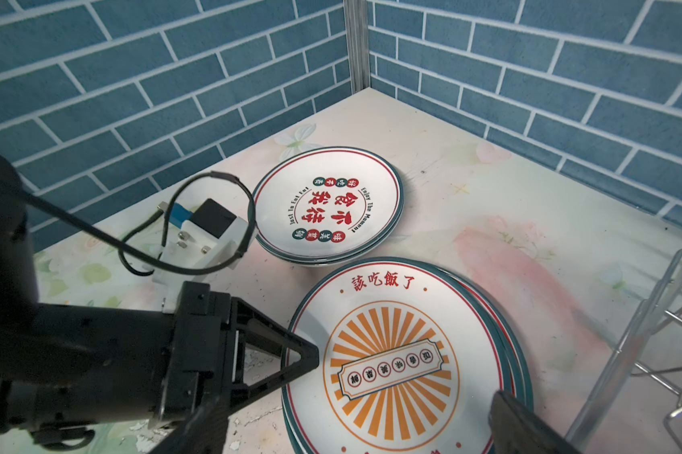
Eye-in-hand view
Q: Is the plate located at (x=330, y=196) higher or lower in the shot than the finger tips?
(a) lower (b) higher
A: (b)
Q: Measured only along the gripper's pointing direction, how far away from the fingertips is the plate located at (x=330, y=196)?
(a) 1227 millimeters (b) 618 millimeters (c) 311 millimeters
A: (c)
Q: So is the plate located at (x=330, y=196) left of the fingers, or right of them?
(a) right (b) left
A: (b)
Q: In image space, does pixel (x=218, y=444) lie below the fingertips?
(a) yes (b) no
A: (a)
